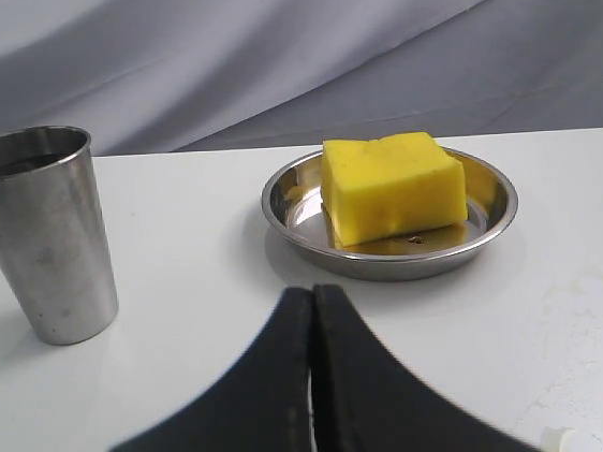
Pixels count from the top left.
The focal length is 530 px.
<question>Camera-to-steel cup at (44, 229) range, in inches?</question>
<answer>13.5 inches or so.</answer>
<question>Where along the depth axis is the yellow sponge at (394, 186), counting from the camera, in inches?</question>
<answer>The yellow sponge at (394, 186) sits about 17.6 inches away.</answer>
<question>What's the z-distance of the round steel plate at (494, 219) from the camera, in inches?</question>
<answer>18.0 inches or so.</answer>
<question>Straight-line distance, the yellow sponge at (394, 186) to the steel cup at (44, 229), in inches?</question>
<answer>They're about 10.5 inches apart.</answer>
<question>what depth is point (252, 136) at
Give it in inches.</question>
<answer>Close to 44.1 inches.</answer>
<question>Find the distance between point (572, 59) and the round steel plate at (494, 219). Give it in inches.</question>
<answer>roughly 31.2 inches</answer>
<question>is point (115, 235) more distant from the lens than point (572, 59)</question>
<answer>No</answer>
